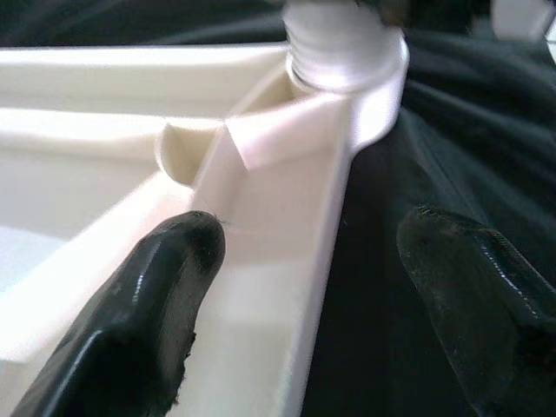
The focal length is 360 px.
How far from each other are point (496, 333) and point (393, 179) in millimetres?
162

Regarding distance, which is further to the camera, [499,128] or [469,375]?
[499,128]

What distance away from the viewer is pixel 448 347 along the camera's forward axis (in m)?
0.077

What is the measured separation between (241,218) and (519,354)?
6.06 inches

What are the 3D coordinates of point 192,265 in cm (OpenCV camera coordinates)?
(-2.0, 1.2, 7.7)

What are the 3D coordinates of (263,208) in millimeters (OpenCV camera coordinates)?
(-11, 0, 198)

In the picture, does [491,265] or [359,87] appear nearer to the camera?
[491,265]

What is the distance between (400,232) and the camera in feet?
0.342

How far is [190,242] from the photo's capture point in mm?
78

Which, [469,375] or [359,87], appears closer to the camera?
[469,375]

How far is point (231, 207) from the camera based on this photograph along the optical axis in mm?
202

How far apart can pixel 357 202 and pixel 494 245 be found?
139 millimetres

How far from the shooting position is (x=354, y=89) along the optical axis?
0.629 feet

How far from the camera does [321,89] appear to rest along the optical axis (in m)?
0.195

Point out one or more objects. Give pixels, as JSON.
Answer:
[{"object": "corner socket", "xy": [347, 52]}]

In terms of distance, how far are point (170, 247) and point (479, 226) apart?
67 mm

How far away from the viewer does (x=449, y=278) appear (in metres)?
0.077

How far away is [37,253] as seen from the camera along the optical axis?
209 millimetres
